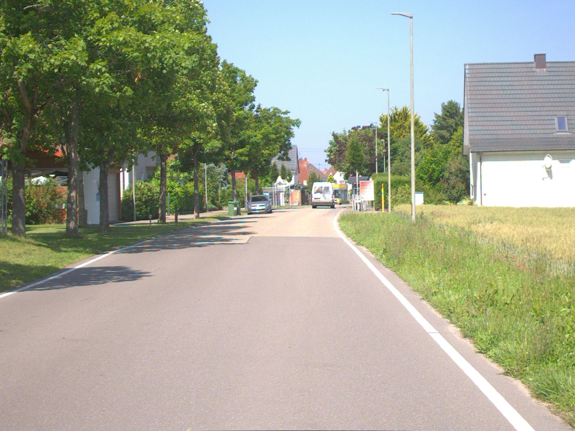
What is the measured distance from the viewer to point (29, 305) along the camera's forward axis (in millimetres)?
16843

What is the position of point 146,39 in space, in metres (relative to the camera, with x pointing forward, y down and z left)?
(29.23, -4.15, 3.35)

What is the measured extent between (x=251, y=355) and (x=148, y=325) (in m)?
2.74

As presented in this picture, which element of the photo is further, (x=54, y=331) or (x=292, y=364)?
(x=54, y=331)

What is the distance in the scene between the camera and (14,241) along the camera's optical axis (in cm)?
2969

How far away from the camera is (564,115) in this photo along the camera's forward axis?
3113 inches

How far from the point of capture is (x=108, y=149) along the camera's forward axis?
46538 mm

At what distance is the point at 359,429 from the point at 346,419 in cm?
40

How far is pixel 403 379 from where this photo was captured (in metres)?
9.93

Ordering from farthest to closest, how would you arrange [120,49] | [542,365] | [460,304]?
[120,49], [460,304], [542,365]

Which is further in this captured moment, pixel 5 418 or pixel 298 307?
pixel 298 307

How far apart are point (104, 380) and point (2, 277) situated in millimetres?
12561

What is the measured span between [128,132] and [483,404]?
3323 centimetres

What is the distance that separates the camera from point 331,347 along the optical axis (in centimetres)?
1194

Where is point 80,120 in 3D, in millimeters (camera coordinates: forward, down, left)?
(40631, -3123, 6813)

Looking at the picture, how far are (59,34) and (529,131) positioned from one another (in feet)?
168

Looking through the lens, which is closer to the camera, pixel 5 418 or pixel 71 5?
pixel 5 418

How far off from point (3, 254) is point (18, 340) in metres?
14.6

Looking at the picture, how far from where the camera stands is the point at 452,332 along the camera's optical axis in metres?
13.3

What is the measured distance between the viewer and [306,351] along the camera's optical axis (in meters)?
11.7

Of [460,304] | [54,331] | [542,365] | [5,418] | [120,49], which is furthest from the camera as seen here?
[120,49]

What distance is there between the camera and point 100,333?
13.1 metres

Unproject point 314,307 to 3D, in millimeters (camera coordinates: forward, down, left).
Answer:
(15922, 1181, -351)
